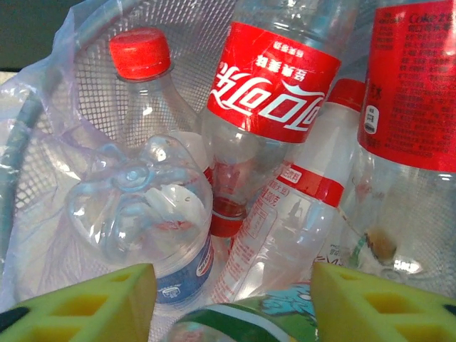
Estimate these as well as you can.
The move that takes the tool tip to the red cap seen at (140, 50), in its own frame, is 0.047 meters to the left, 0.066 meters up and 0.084 meters forward.
